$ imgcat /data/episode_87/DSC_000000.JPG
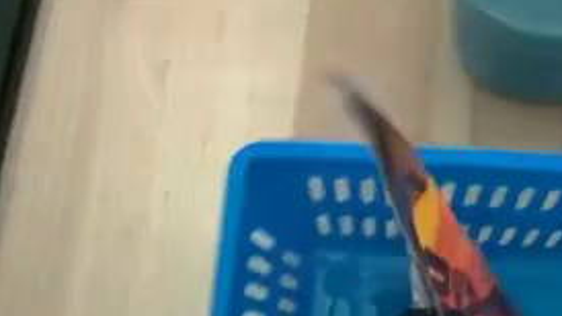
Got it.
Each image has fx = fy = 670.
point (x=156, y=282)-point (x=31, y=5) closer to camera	Point (x=156, y=282).
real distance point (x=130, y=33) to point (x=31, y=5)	4 cm.
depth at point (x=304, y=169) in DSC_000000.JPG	17 cm.
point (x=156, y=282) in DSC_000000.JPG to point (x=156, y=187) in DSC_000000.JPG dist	3 cm.
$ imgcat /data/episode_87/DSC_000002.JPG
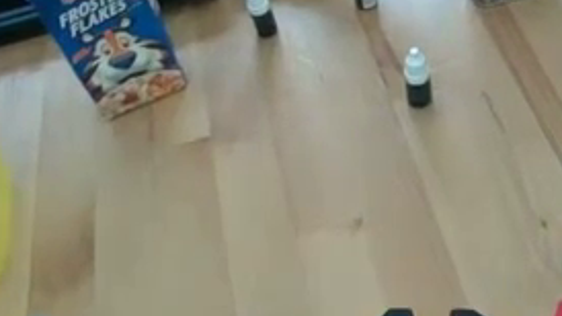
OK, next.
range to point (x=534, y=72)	49 cm.
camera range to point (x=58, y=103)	60 cm.
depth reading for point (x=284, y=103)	53 cm.
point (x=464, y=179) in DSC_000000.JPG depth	17 cm.
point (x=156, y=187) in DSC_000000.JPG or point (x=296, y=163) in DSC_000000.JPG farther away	Point (x=156, y=187) in DSC_000000.JPG.
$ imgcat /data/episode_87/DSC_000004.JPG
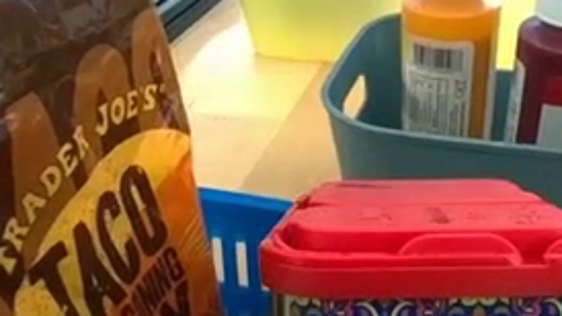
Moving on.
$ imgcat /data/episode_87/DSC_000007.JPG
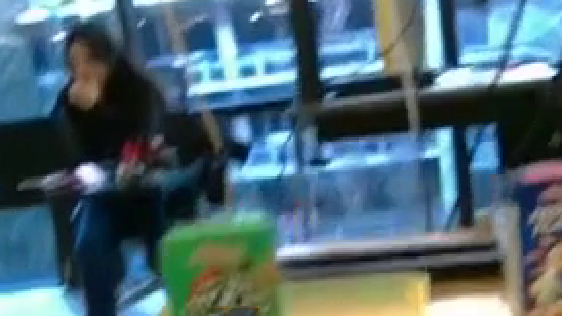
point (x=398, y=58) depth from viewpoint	144 cm.
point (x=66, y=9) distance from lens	363 cm.
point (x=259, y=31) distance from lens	342 cm.
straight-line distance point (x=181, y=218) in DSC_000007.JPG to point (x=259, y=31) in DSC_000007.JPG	135 cm.
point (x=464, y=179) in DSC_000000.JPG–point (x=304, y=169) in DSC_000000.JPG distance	4 cm.
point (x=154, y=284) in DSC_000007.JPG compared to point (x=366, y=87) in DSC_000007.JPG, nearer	Point (x=366, y=87) in DSC_000007.JPG.
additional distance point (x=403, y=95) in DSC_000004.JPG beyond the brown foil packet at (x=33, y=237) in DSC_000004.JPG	15 cm.
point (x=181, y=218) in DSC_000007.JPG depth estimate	239 cm.
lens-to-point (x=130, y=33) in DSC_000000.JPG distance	25 cm.
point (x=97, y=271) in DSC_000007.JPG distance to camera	270 cm.
